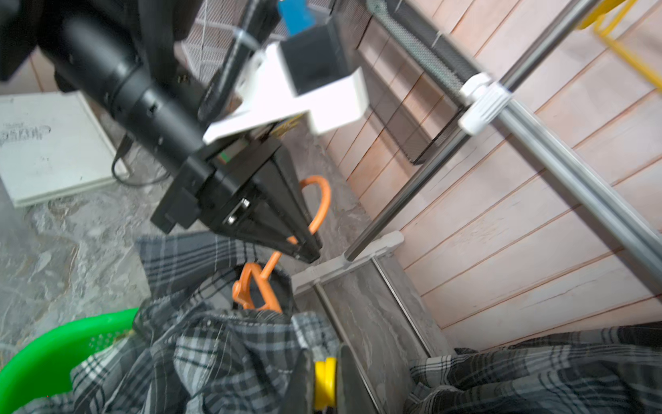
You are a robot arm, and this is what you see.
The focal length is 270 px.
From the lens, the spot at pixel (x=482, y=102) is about 30.1 centimeters away.
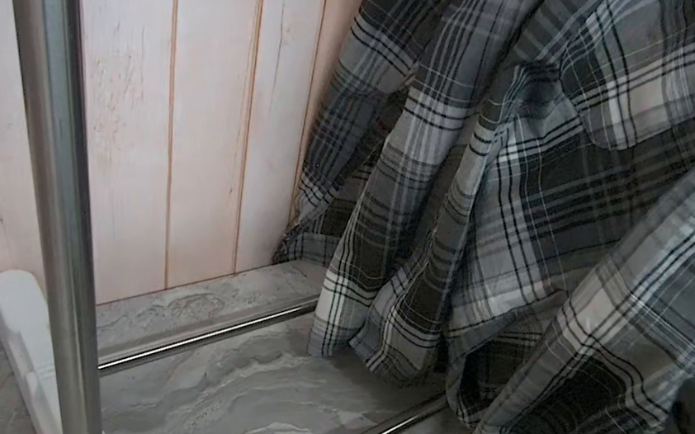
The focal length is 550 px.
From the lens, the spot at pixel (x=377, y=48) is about 52.1 centimeters away.
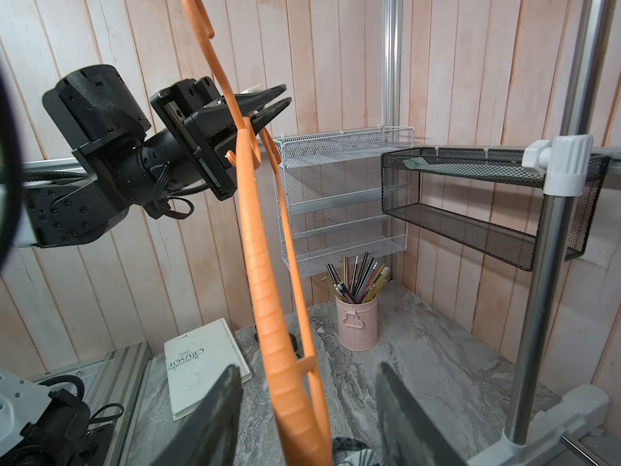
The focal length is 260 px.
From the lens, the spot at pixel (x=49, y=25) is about 47.7 centimeters away.
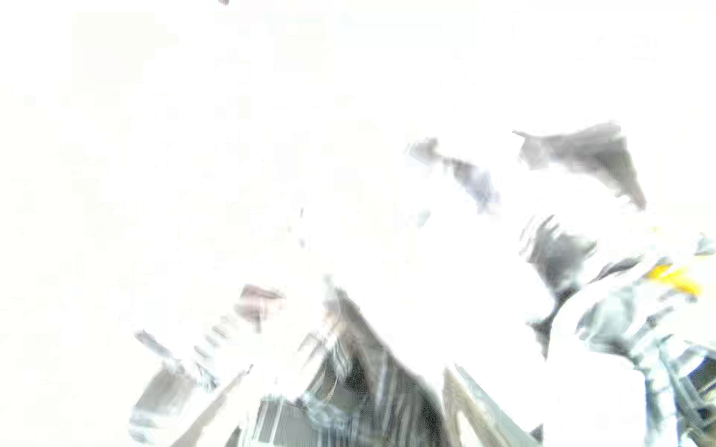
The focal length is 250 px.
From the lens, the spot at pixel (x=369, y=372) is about 7.8 centimeters away.
